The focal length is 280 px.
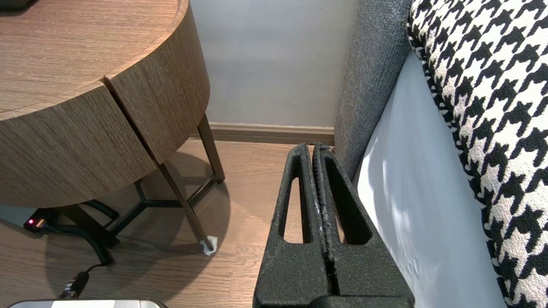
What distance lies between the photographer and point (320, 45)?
24.94 inches

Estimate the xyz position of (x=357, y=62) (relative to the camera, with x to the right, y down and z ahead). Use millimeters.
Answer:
(131, -144, 444)

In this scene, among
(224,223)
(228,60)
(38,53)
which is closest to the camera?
(38,53)

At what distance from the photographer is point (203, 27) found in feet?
2.184

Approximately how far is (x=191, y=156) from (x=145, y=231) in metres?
0.332

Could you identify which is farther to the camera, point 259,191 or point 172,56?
point 259,191

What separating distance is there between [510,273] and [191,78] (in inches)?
14.36

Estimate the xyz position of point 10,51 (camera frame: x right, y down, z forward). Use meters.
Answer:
(-0.293, -0.114, 0.318)

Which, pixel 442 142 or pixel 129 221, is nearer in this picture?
pixel 442 142

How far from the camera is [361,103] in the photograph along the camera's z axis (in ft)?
1.350

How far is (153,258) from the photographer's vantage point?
0.851m

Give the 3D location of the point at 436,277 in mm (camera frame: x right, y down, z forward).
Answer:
(134, 101, 229)

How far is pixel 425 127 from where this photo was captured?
0.803 ft

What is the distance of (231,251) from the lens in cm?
86.0

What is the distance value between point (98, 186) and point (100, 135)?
0.074 meters

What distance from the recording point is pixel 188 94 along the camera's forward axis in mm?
380

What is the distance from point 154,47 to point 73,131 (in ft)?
0.386

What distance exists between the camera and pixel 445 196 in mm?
215

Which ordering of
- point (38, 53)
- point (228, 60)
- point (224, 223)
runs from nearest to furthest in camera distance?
point (38, 53) < point (228, 60) < point (224, 223)

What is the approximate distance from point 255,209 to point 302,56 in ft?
1.714

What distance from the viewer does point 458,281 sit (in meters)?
0.202

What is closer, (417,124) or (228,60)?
(417,124)

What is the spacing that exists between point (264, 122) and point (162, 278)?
55.0 centimetres
